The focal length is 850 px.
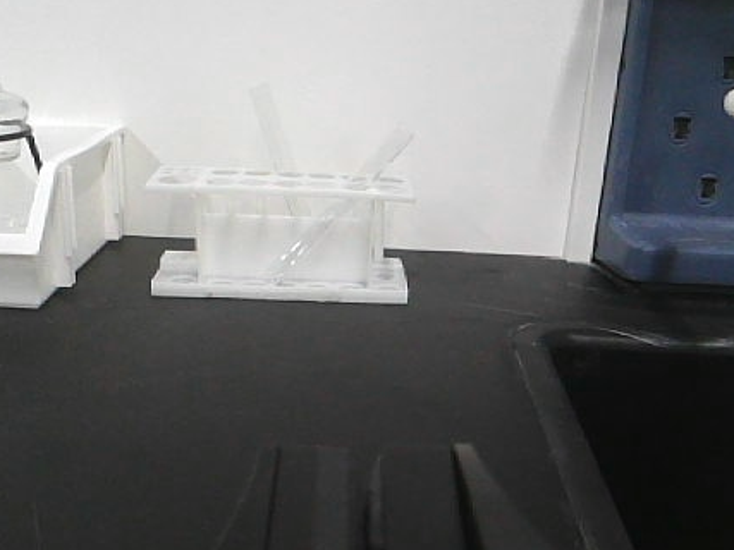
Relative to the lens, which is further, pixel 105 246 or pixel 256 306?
pixel 105 246

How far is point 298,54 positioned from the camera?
0.817m

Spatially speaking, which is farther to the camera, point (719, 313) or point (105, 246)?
point (105, 246)

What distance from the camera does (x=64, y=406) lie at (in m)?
0.537

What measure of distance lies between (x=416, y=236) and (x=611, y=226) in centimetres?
19.2

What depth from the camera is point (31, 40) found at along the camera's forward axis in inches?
32.16

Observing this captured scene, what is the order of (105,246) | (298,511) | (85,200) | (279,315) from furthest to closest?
(105,246), (85,200), (279,315), (298,511)

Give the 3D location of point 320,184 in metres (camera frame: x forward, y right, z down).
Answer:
(0.724, -0.040, -0.077)

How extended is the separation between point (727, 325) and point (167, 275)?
477 millimetres

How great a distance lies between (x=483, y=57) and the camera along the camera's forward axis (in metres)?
0.815

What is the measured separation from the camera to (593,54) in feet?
2.647

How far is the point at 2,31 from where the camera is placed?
2.672 feet

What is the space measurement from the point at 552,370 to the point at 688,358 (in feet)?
0.452

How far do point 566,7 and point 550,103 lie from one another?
89mm

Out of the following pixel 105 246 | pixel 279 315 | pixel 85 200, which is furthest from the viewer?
pixel 105 246

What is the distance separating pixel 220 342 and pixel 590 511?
11.90 inches

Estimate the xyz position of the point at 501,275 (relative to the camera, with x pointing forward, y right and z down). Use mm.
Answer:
(816, 128, 1)

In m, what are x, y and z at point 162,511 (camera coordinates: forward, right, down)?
(0.437, -0.105, 0.121)

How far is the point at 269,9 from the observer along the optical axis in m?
0.803

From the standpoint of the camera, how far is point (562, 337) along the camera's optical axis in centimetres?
68.2

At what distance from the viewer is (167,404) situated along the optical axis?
0.546m

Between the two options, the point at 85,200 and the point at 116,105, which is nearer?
the point at 85,200

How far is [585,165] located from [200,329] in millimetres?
417
